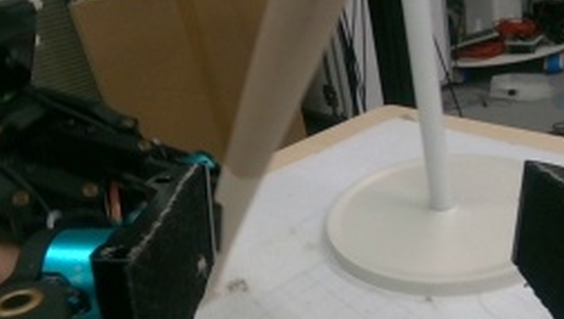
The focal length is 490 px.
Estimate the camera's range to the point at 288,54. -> Approximately 11.9cm.
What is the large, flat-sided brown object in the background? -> It looks like a cardboard box.
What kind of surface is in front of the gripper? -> It is a white tabletop with a light wood-coloured edge.
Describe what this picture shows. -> A black gripper is open in front of a white round-based stand on a white table, with a blurry pale pole-like object crossing the view and a cardboard box and clutter behind.
